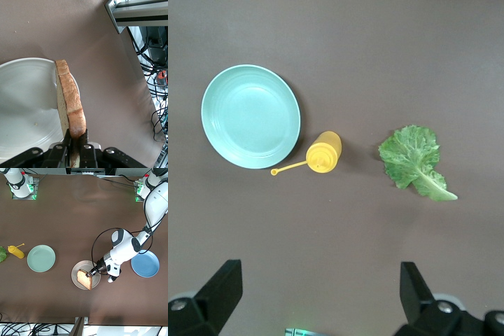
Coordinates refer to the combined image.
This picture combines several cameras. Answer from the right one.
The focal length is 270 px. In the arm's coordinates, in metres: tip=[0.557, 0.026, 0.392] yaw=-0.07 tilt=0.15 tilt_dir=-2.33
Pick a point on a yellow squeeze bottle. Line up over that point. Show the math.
Yellow squeeze bottle: pixel (323, 152)
Spot straight below the gripper: (352, 153)
Offset right in the image ≈ -0.037 m
Offset up in the image ≈ 0.027 m
Image right, in the arm's axes = (cos(yaw), sin(yaw)) = (cos(-0.07), sin(-0.07)) = (0.998, -0.070)
Image up, in the arm's axes = (-sin(yaw), cos(yaw)) = (0.070, 0.998)
Move = offset right × image right + offset up × image up = -0.037 × (0.998, -0.070) + 0.027 × (0.070, 0.998) = (-0.035, 0.030) m
Goal = tip + move = (0.557, 0.026) + (-0.035, 0.030) = (0.522, 0.056) m
Distance to move = √((-0.035)² + 0.030²) = 0.046 m
Already lined up (within 0.02 m)? 0.046 ≥ 0.02, so no
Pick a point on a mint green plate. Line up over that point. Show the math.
Mint green plate: pixel (250, 115)
Spot straight below the gripper: (352, 153)
Offset right in the image ≈ -0.205 m
Offset up in the image ≈ 0.077 m
Image right, in the arm's axes = (cos(yaw), sin(yaw)) = (cos(-0.07), sin(-0.07)) = (0.998, -0.070)
Image up, in the arm's axes = (-sin(yaw), cos(yaw)) = (0.070, 0.998)
Move = offset right × image right + offset up × image up = -0.205 × (0.998, -0.070) + 0.077 × (0.070, 0.998) = (-0.199, 0.091) m
Goal = tip + move = (0.557, 0.026) + (-0.199, 0.091) = (0.358, 0.117) m
Distance to move = √((-0.199)² + 0.091²) = 0.219 m
Already lined up (within 0.02 m)? 0.219 ≥ 0.02, so no
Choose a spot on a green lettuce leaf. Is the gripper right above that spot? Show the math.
Green lettuce leaf: pixel (416, 159)
Spot straight below the gripper: (352, 153)
Offset right in the image ≈ 0.122 m
Offset up in the image ≈ -0.007 m
Image right, in the arm's axes = (cos(yaw), sin(yaw)) = (cos(-0.07), sin(-0.07)) = (0.998, -0.070)
Image up, in the arm's axes = (-sin(yaw), cos(yaw)) = (0.070, 0.998)
Move = offset right × image right + offset up × image up = 0.122 × (0.998, -0.070) + (-0.007) × (0.070, 0.998) = (0.121, -0.016) m
Goal = tip + move = (0.557, 0.026) + (0.121, -0.016) = (0.678, 0.010) m
Distance to move = √(0.121² + (-0.016)²) = 0.122 m
Lined up (within 0.02 m)? 0.122 ≥ 0.02, so no
